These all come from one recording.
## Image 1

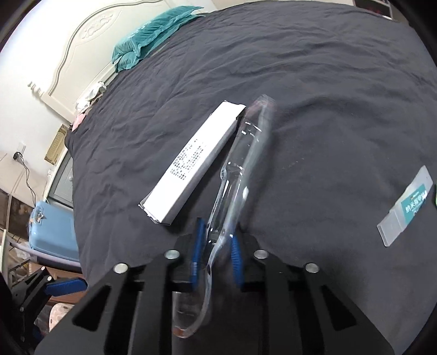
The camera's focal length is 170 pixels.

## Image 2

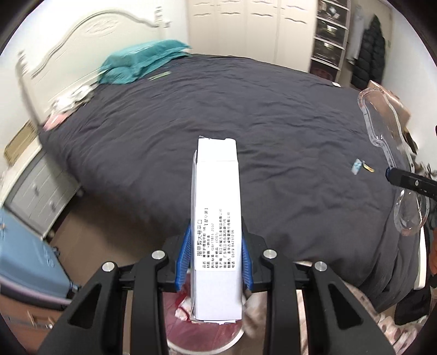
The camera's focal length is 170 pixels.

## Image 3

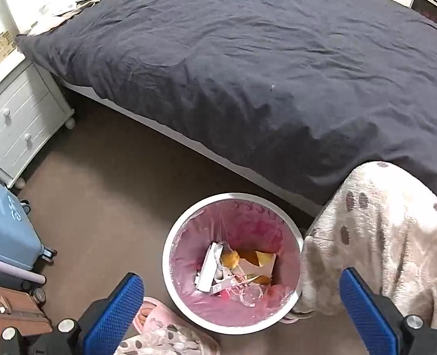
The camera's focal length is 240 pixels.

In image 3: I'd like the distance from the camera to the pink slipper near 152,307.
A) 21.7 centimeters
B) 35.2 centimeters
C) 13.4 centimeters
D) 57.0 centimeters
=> D) 57.0 centimeters
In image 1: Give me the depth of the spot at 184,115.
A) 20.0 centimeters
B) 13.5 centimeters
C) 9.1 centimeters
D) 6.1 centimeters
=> A) 20.0 centimeters
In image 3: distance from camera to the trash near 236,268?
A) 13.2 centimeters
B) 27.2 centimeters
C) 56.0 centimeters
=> C) 56.0 centimeters
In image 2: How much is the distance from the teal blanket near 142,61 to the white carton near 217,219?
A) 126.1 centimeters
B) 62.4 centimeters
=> A) 126.1 centimeters
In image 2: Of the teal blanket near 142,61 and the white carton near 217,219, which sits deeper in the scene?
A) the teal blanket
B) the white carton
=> A) the teal blanket
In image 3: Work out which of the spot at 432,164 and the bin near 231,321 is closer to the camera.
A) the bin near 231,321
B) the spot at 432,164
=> B) the spot at 432,164
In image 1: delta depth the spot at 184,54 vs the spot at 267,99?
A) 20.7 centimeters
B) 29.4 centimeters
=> A) 20.7 centimeters
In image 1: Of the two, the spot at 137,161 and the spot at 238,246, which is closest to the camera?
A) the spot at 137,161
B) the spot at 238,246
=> B) the spot at 238,246
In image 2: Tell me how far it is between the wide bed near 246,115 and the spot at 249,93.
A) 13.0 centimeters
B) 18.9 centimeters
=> B) 18.9 centimeters
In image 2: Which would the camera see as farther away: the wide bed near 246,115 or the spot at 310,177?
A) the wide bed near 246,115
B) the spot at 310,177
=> A) the wide bed near 246,115
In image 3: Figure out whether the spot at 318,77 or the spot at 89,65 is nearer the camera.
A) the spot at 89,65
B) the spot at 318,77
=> B) the spot at 318,77
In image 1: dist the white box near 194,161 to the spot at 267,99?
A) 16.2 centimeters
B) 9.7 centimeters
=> B) 9.7 centimeters
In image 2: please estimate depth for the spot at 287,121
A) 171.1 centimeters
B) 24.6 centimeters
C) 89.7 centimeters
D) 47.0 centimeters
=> D) 47.0 centimeters
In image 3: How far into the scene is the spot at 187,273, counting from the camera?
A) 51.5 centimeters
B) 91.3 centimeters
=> A) 51.5 centimeters
